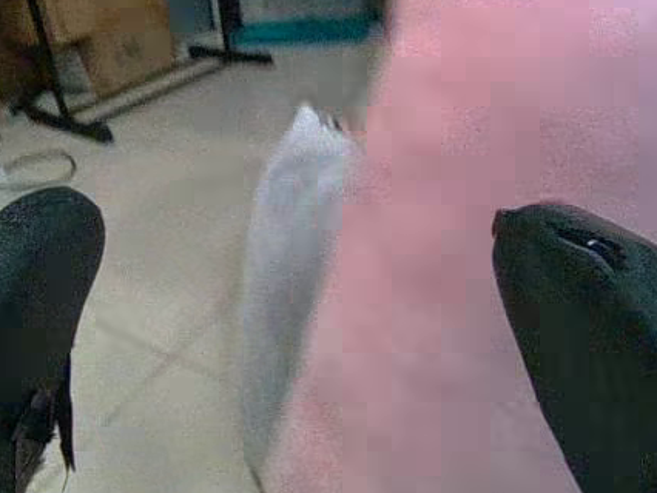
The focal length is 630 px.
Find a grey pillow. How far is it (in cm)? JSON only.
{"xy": [290, 258], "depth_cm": 55.6}
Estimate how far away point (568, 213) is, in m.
0.09
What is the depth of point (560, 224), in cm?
8.7
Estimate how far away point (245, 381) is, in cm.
66.4
